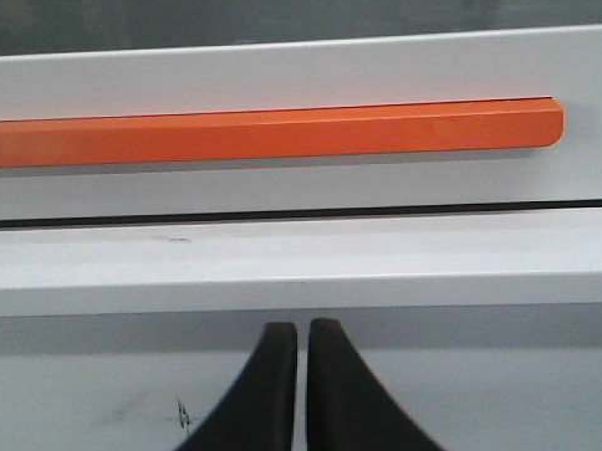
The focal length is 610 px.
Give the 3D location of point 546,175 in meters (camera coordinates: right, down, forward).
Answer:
(0.149, -0.030, 0.373)

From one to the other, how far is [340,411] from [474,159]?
0.305 meters

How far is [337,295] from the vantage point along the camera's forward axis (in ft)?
1.122

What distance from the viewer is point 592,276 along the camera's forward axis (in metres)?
0.332

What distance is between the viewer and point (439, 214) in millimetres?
383

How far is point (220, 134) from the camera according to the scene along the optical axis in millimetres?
343

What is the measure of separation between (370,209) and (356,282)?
68 millimetres

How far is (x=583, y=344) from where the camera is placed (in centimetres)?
36.3

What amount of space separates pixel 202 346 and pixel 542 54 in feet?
0.850

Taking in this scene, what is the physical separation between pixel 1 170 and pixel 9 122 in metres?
0.030

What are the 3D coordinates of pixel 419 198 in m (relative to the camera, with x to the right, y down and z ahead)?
(0.074, -0.017, 0.381)

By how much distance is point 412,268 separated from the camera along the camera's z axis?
1.116 ft

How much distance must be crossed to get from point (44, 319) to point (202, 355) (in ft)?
0.309

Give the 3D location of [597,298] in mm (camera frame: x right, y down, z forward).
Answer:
(163, 40, 339)

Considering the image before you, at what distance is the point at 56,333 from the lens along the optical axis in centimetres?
36.6

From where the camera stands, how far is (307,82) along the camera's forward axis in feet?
1.155

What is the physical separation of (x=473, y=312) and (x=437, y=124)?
11.1 centimetres

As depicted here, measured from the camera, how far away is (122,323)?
1.192 feet

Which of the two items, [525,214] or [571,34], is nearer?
[571,34]
